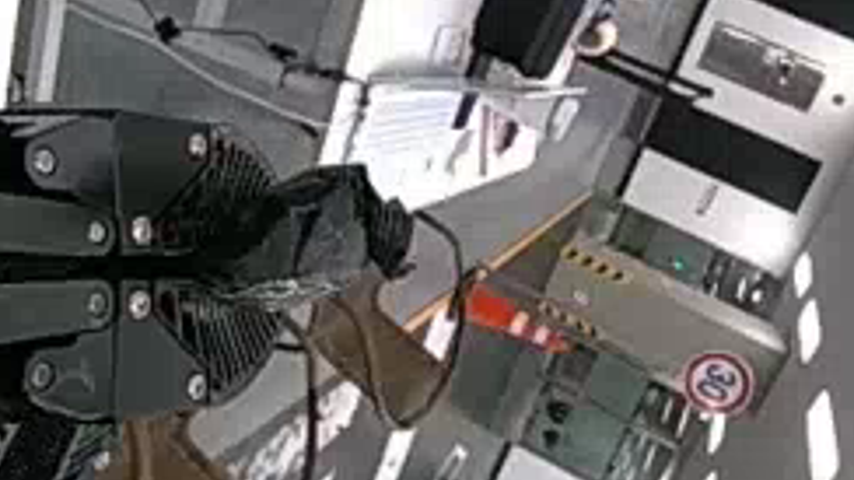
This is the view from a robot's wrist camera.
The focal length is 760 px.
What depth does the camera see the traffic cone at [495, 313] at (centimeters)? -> Roughly 499.0 centimeters
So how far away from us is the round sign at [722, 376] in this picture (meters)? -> Roughly 4.846 meters
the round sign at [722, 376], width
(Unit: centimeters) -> Roughly 43.8 centimeters
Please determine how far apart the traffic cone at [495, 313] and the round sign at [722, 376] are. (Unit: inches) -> Roughly 59.8 inches
